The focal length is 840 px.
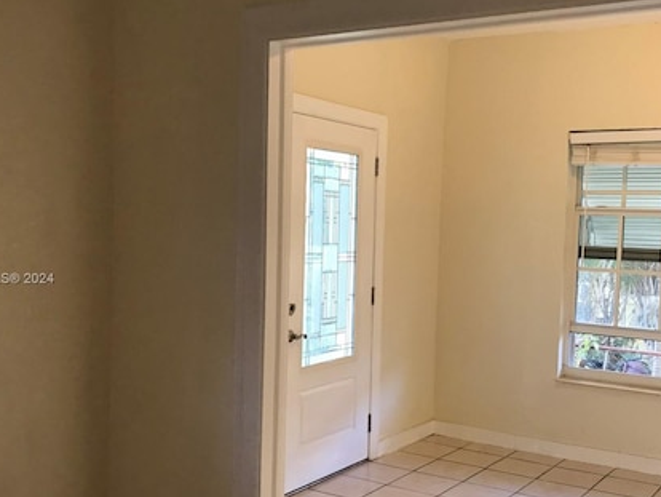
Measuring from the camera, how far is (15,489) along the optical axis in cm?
309

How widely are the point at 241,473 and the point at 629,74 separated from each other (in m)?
3.34

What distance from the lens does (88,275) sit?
10.9 ft

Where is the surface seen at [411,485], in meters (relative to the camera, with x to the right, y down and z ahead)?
(0.45, 1.31, 4.59)

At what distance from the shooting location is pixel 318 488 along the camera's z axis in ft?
14.8

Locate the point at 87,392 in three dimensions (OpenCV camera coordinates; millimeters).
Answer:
(-960, 568, 3333)

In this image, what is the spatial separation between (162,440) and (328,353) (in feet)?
5.01

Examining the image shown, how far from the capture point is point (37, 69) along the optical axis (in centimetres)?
309

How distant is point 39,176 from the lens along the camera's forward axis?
3.11 m

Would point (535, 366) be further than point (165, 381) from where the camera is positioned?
Yes

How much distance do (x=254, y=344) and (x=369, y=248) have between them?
1.99 m

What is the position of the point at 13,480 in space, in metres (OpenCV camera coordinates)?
(-1.16, 0.85, 3.08)

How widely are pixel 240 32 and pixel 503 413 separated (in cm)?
329

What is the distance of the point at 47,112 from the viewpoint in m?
3.13

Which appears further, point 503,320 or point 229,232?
point 503,320

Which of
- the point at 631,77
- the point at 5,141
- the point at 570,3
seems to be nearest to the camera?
the point at 570,3

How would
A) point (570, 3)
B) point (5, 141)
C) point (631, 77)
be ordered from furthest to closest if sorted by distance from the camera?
point (631, 77), point (5, 141), point (570, 3)

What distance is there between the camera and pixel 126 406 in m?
3.36

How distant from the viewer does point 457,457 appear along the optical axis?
5118 millimetres

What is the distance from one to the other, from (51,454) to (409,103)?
302 cm

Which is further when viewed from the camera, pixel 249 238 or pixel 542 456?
pixel 542 456

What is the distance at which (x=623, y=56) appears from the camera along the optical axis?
493 cm

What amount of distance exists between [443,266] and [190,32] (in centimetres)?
288
